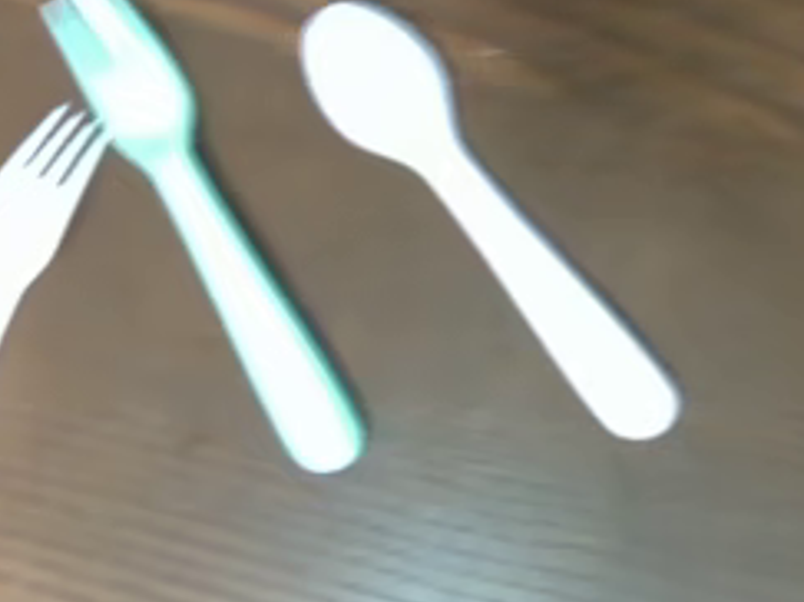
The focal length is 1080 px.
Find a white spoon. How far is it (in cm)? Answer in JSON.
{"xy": [375, 67], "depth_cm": 32.0}
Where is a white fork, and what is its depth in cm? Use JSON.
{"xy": [34, 193], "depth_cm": 32.3}
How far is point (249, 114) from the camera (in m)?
0.32
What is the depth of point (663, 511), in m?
0.32
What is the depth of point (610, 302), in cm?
32.3
